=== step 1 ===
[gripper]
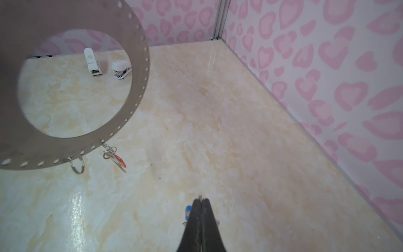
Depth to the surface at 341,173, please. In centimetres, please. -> 36.3 centimeters.
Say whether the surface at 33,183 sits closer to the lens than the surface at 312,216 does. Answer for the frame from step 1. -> Yep.
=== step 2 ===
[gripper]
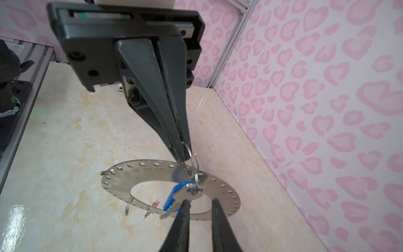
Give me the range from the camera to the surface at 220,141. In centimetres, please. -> 56.3 centimeters.
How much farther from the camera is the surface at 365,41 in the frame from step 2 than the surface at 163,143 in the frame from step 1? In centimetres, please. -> 6.2 centimeters.
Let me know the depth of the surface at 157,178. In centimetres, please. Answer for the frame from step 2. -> 11.6 centimeters.
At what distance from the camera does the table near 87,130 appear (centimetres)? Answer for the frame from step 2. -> 36.6 centimeters.
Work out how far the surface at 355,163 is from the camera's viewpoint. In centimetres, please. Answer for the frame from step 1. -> 35.7 centimeters.
